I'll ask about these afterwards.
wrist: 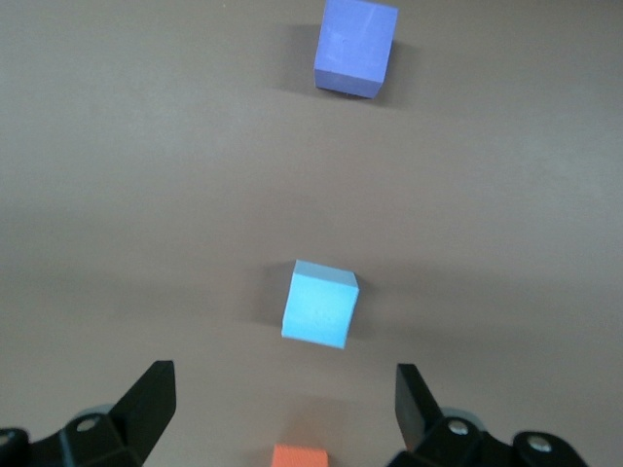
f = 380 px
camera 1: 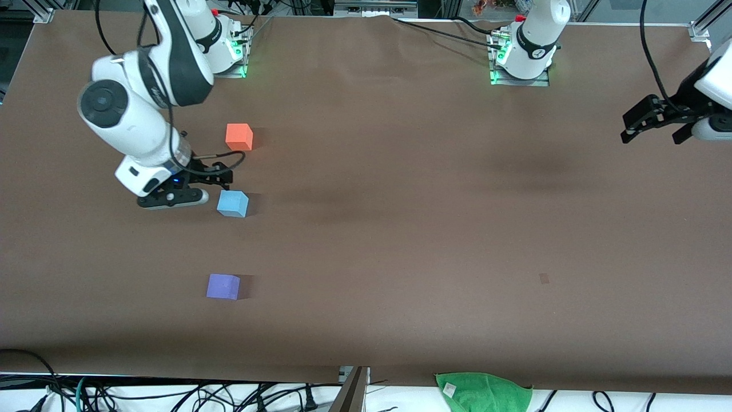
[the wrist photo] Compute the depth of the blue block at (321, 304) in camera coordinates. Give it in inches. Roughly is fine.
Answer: 13
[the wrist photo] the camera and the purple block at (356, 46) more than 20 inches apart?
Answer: No.
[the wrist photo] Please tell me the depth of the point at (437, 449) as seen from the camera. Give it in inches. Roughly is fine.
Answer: 4
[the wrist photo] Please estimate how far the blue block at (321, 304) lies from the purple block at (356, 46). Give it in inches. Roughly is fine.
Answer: 9
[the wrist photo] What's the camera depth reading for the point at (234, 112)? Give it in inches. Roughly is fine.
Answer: 15
